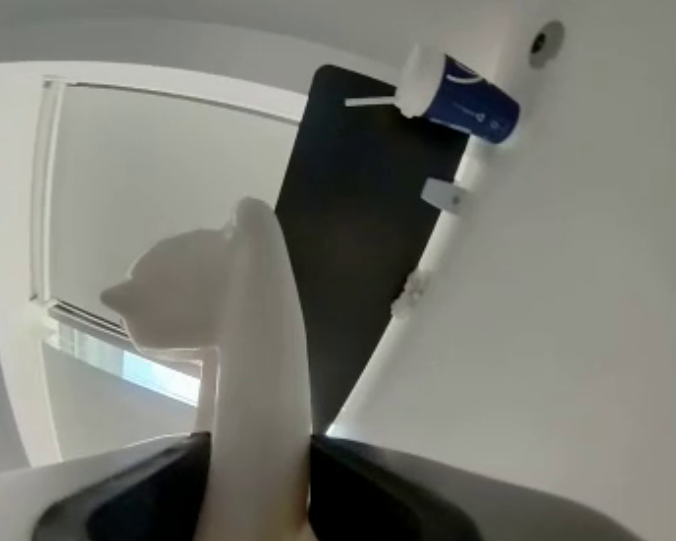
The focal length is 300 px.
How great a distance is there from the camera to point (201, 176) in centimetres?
65.7

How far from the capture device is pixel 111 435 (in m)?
0.827

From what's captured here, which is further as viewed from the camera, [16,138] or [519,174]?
[16,138]

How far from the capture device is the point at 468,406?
0.961 feet

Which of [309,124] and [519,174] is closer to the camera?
[519,174]

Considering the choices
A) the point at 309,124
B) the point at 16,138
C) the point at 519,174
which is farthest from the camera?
the point at 16,138

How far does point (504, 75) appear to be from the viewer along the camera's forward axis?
38.8 centimetres

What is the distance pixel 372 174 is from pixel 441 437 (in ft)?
1.142

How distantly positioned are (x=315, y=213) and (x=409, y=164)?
154 mm

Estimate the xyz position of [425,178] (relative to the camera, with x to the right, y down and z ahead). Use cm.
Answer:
(13.0, -13.4, 43.5)

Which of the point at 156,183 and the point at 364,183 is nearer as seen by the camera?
the point at 364,183

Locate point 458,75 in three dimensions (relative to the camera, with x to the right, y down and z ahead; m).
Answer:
(0.142, -0.212, 0.301)

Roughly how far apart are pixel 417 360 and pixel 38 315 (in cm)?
116.9

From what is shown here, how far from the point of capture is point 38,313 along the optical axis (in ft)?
2.241

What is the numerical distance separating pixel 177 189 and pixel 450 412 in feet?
2.375

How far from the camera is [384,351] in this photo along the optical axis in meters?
0.524

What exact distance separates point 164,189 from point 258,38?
437 mm

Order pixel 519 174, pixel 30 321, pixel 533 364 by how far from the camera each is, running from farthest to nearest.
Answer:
pixel 30 321 > pixel 519 174 > pixel 533 364

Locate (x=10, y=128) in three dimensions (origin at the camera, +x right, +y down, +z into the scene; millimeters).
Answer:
(-815, -399, 436)

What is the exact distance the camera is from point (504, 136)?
34.4 centimetres

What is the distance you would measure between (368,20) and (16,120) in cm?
88.4

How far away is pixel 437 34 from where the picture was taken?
45.5 cm

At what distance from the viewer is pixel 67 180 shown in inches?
23.80
